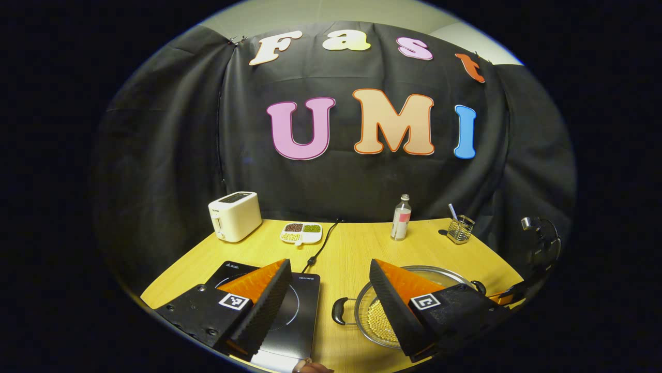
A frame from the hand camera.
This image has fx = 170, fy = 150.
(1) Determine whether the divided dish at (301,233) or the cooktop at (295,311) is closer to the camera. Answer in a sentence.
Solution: Between the cooktop at (295,311) and the divided dish at (301,233), the nearer to the camera turns out to be the cooktop.
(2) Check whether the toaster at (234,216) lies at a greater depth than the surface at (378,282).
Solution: Yes.
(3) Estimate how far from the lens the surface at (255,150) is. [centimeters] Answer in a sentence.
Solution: The surface at (255,150) has a depth from the camera of 70.2 cm.
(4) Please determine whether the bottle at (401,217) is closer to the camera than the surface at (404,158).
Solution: Yes.
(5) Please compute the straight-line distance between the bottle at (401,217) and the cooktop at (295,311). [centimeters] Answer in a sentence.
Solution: The 3D distance between the bottle at (401,217) and the cooktop at (295,311) comes to 45.6 cm.
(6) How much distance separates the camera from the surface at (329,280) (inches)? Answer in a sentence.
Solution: The surface at (329,280) sits 14.6 in from the camera.
